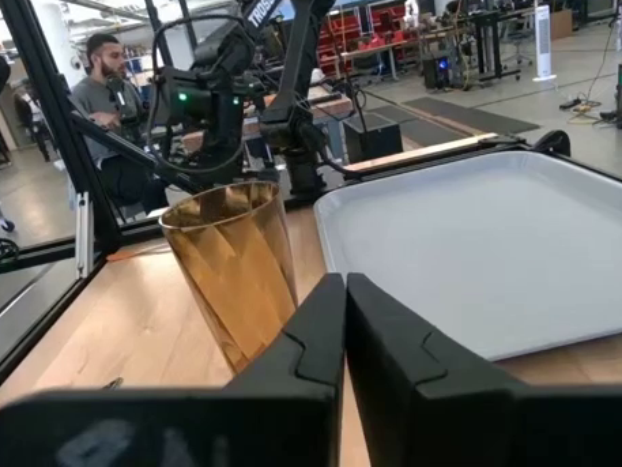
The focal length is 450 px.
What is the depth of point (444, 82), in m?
5.265
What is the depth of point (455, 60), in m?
5.184
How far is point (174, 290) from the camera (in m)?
0.573
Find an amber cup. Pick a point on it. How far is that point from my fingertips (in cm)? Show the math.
Where the fingertips would meet: at (353, 298), depth ≈ 10.9 cm
Amber cup: at (225, 230), depth ≈ 28.2 cm
Ahead = object depth - fingertip depth = 28.2 - 10.9 = 17.3 cm
Right of the fingertips ≈ -6.4 cm
Down from the fingertips ≈ -1.4 cm
Total distance = √(ahead² + right² + down²) = √(17.3² + (-6.4)² + (-1.4)²) = 18.5 cm
